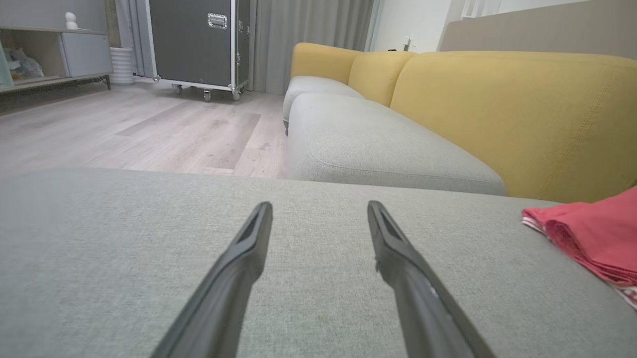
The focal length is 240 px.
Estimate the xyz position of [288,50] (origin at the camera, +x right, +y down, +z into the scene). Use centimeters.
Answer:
(-37.9, -178.6, 309.3)

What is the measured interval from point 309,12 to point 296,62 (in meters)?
0.983

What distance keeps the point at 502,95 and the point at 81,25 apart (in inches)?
128.08

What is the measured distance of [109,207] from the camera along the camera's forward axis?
237 mm

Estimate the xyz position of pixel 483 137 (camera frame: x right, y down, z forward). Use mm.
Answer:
(529, -167, 766)

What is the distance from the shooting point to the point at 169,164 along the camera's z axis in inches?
43.41

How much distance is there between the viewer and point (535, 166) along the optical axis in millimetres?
605

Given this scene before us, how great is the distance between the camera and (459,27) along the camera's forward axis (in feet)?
4.543

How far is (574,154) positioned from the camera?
21.30 inches

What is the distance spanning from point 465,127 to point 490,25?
29.39 inches

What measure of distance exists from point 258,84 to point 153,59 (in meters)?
1.385

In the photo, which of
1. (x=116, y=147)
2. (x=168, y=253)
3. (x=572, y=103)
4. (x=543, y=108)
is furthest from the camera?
(x=116, y=147)

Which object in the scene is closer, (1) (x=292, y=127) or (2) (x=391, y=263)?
(2) (x=391, y=263)

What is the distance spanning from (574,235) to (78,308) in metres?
0.448

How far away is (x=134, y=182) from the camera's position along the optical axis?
0.961 ft

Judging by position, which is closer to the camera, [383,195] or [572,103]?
[383,195]

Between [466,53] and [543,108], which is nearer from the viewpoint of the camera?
[543,108]

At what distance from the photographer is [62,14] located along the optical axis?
1.867 m

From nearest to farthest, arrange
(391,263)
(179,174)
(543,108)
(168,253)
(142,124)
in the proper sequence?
(391,263) < (168,253) < (179,174) < (543,108) < (142,124)

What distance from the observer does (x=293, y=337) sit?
0.147m

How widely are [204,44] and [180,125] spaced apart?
94.6 centimetres

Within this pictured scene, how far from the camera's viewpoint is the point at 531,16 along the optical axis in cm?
93.9

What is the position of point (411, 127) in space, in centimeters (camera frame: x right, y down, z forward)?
(32.8, -22.1, 85.8)
